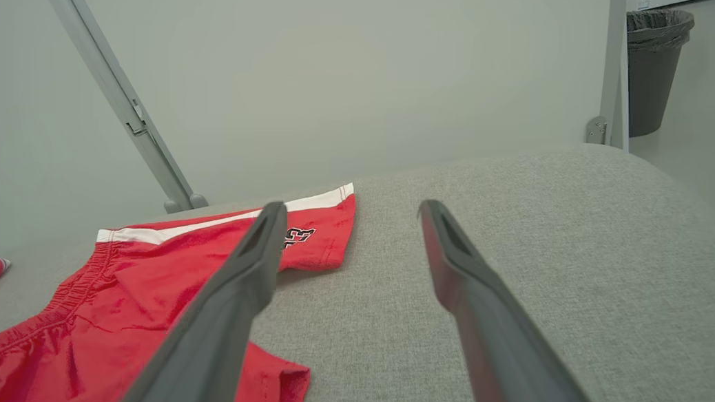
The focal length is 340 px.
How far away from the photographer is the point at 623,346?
19.0 cm

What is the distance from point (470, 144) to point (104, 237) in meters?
0.621

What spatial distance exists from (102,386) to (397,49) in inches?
23.39

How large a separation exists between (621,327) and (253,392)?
0.214 metres

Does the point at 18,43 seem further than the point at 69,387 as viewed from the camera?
Yes

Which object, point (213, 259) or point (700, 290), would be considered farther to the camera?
point (213, 259)

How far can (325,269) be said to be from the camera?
288mm

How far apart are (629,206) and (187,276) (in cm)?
37.9

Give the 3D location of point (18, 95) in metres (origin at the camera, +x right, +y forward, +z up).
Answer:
(-0.734, 0.672, 0.228)

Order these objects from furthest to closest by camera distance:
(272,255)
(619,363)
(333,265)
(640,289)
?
(333,265) > (640,289) > (619,363) > (272,255)

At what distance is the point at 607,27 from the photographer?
55.5 cm

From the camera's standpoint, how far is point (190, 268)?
1.031 feet

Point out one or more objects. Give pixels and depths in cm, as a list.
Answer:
- dark bin (656, 67): 84.3 cm

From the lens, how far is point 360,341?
22.6cm

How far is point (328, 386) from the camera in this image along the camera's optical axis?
0.678ft

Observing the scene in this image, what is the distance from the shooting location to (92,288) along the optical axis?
1.054 ft

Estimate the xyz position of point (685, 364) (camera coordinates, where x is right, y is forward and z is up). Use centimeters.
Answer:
(16.6, 17.5, -8.3)

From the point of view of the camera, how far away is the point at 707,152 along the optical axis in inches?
33.49
